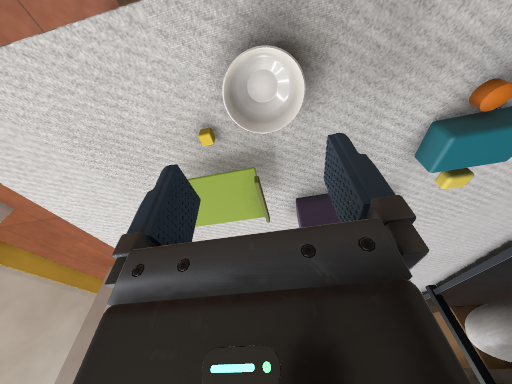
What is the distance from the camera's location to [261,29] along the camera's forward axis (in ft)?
0.834

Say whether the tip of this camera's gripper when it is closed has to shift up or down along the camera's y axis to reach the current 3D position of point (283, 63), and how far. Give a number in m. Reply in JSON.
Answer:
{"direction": "up", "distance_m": 0.169}

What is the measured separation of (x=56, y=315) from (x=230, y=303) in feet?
13.832

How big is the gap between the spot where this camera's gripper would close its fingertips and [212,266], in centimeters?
7.8

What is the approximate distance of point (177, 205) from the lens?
116mm

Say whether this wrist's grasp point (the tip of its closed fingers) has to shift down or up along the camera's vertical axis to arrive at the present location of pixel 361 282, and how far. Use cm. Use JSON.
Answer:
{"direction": "down", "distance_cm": 3.9}

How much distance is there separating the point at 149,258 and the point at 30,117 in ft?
1.545

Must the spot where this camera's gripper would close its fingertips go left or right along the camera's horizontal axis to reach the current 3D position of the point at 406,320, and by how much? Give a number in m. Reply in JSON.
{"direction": "right", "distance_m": 0.036}

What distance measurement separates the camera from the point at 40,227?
6.778 ft

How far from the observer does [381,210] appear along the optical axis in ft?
0.231

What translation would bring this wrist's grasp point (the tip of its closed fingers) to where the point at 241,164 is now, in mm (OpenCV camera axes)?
(-32, -48, 297)

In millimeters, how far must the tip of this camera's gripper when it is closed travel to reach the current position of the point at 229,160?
299

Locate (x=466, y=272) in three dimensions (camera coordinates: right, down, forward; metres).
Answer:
(1.052, 0.402, 0.946)

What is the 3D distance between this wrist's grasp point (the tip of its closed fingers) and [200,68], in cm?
24.7

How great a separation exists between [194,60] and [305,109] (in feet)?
0.636

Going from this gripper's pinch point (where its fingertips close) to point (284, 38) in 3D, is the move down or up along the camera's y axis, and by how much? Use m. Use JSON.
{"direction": "up", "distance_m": 0.199}

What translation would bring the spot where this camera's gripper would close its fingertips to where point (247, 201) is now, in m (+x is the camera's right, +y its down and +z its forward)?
(-0.017, 0.034, 0.263)

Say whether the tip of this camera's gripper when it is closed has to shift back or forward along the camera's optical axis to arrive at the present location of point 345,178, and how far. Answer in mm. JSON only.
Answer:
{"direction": "back", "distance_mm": 39}

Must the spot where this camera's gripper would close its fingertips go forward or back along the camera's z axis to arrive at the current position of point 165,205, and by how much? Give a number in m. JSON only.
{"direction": "back", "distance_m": 0.028}

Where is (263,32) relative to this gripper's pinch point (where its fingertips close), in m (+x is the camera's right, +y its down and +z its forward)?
(0.011, -0.202, 0.126)
